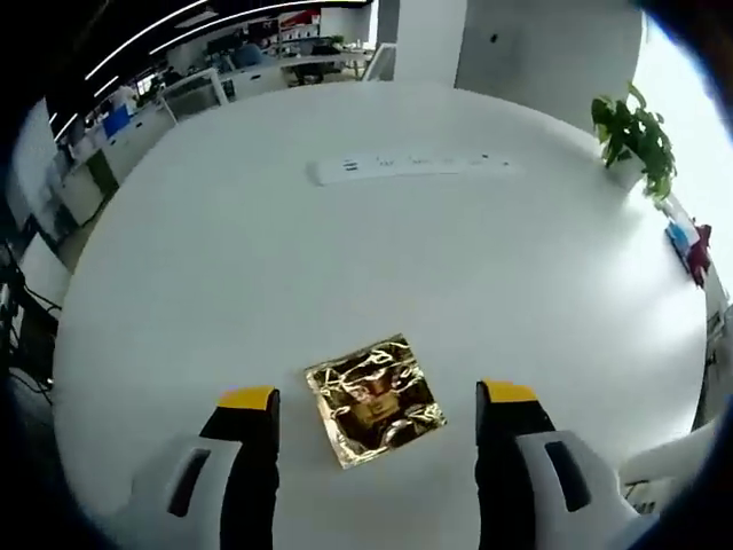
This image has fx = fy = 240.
In this photo, of the surface at x=498, y=220 and the surface at x=352, y=270, the one closer to the camera is the surface at x=352, y=270.
The distance between the lens and the surface at x=207, y=299 is 15.9 centimetres.
Checking the surface at x=464, y=195 against the surface at x=172, y=327, the one with less depth is the surface at x=172, y=327.
